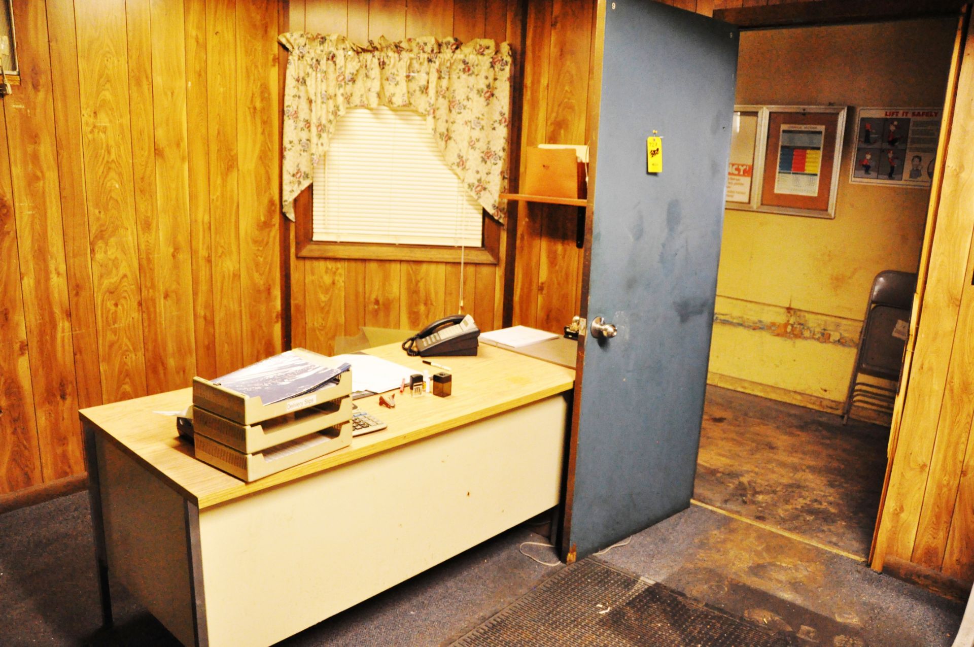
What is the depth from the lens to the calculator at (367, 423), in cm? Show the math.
Edge pixels: (352, 425), (387, 425)
Actual size parallel to the image plane: about 10.6 cm
Apparent size = 387 - 352 = 35 px
Focal length: about 740 px
Depth = focal length * actual size / apparent size = 740 * 10.6 / 35 = 224.1 cm
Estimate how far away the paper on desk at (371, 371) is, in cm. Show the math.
Edge pixels: (332, 357), (421, 372)
Actual size parallel to the image plane: about 33.3 cm
Apparent size = sqrt((421 - 332)^2 + (372 - 357)^2) = 90 px
Depth = focal length * actual size / apparent size = 740 * 33.3 / 90 = 273.8 cm
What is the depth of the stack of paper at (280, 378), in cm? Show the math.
Edge pixels: (211, 381), (349, 365)
Actual size parallel to the image plane: about 37.0 cm
Apparent size = sqrt((349 - 211)^2 + (381 - 365)^2) = 139 px
Depth = focal length * actual size / apparent size = 740 * 37.0 / 139 = 197.0 cm
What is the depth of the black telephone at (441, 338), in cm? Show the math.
Edge pixels: (402, 344), (478, 343)
Actual size parallel to the image plane: about 31.2 cm
Apparent size = sqrt((478 - 402)^2 + (344 - 343)^2) = 76 px
Depth = focal length * actual size / apparent size = 740 * 31.2 / 76 = 303.8 cm
